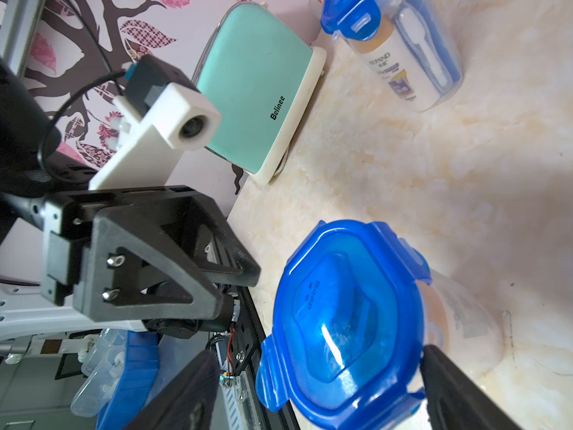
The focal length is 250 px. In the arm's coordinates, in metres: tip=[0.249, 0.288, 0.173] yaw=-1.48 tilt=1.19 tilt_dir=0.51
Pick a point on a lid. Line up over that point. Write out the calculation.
Lid: pixel (352, 15)
Spot straight below the gripper: (351, 365)
Offset right in the picture ≈ 0.027 m
Offset up in the picture ≈ 0.230 m
Picture right, in the arm's axes = (cos(yaw), sin(yaw)) = (cos(-1.48), sin(-1.48)) = (0.091, -0.996)
Picture up, in the arm's axes = (-sin(yaw), cos(yaw)) = (0.996, 0.091)
Move = offset right × picture right + offset up × picture up = 0.027 × (0.091, -0.996) + 0.230 × (0.996, 0.091) = (0.232, -0.006) m
Goal = tip + move = (0.249, 0.288) + (0.232, -0.006) = (0.481, 0.282) m
Distance to move = √(0.232² + (-0.006)²) = 0.232 m
Lined up to begin with (within 0.02 m)? 0.232 ≥ 0.02, so no
